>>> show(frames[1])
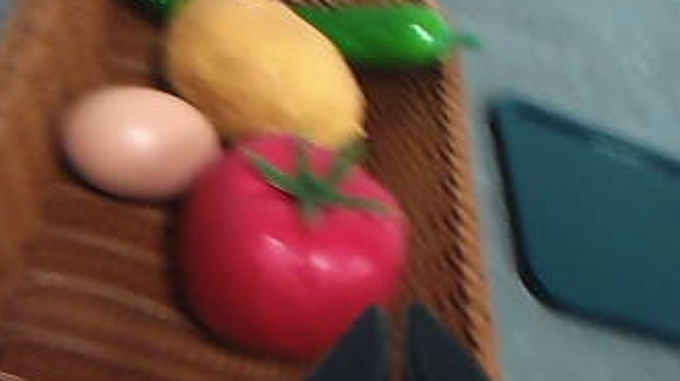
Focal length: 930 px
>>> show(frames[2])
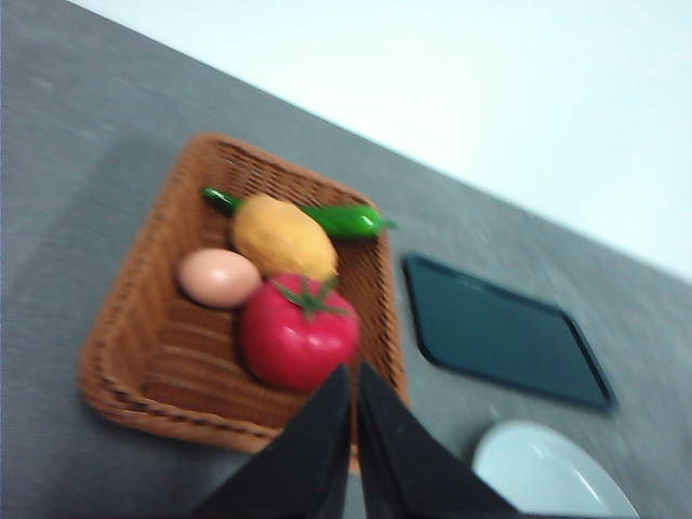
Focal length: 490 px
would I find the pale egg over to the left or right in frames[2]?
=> left
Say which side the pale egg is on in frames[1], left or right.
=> left
